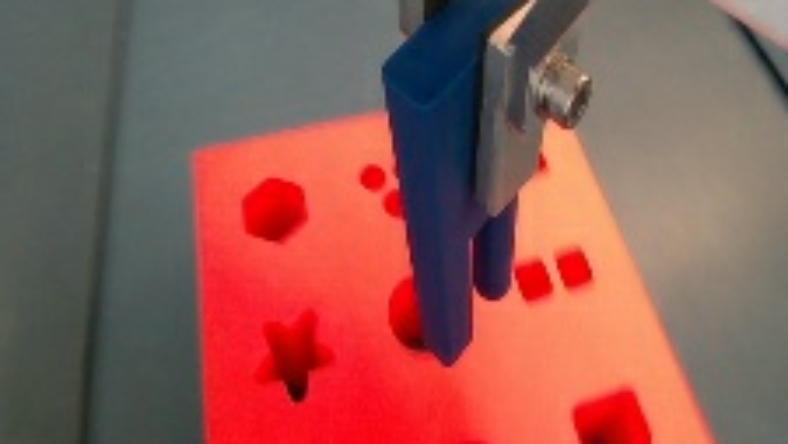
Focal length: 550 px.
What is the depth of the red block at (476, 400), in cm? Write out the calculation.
Physical size ≈ 23.4 cm
Edges: (203, 416), (689, 389)
Apparent size = sqrt((689 - 203)^2 + (416 - 389)^2) = 487 px
Distance from the camera = focal length * physical size / apparent size = 550 * 23.4 / 487 = 26.4 cm
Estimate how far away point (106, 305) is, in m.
0.32
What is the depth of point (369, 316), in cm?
27.8
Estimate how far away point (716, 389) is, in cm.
33.2
